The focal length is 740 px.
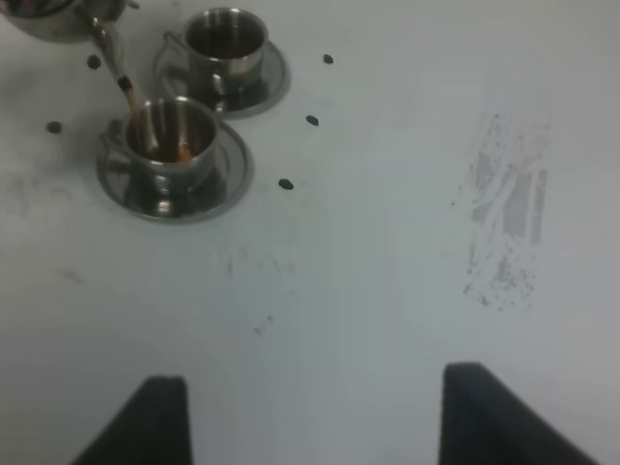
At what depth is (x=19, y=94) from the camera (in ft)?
1.663

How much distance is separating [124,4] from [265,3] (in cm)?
22.4

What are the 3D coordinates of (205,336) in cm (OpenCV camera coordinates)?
(-5.6, 5.6, 39.9)

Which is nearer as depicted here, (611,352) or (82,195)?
(611,352)

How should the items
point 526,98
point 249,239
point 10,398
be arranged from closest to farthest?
point 10,398, point 249,239, point 526,98

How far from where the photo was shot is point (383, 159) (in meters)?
0.500

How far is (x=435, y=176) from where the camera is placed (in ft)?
1.619

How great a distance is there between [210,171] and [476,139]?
0.189 meters

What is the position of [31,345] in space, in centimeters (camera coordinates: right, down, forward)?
(-14.5, 5.9, 38.6)

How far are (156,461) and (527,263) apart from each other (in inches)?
15.13

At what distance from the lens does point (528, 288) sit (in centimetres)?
44.1

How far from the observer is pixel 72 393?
371mm

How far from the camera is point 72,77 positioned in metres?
0.525

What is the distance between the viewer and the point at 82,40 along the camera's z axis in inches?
15.65

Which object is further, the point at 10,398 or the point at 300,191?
the point at 300,191

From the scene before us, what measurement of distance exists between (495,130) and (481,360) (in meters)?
0.188

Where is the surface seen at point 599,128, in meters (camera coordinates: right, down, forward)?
(0.203, -0.074, 0.539)

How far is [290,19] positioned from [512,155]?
0.210 m

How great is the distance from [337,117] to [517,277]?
0.548 feet

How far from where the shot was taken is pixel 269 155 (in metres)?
0.494

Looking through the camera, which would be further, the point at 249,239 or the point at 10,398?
the point at 249,239

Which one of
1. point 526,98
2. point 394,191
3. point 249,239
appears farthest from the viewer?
point 526,98

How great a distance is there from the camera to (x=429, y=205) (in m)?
0.477
